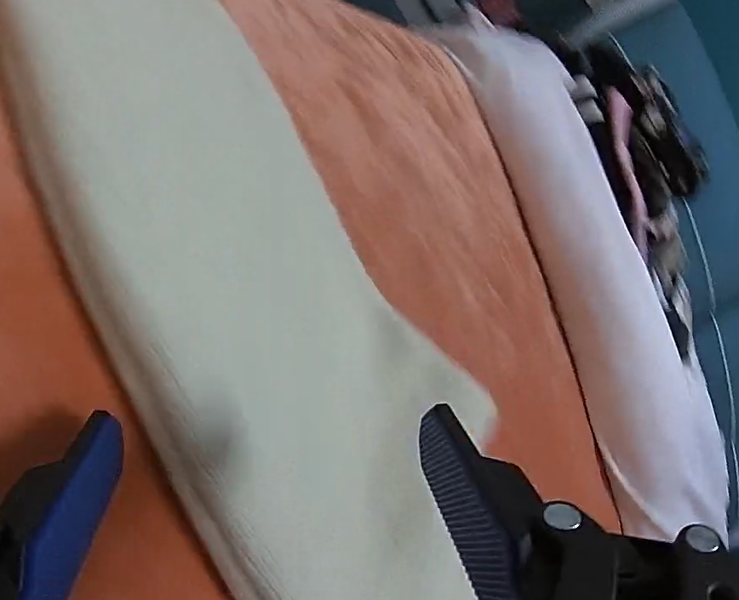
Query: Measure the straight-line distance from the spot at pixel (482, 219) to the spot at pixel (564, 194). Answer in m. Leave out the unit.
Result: 0.22
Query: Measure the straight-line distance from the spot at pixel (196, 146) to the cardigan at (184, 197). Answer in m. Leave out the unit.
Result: 0.02
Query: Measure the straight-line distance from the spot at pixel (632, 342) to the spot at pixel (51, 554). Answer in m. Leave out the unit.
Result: 0.74
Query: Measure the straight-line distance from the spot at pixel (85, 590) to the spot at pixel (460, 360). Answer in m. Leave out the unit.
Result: 0.26
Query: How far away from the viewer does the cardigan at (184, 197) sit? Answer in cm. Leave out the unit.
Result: 15
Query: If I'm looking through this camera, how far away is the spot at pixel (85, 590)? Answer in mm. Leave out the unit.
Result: 96
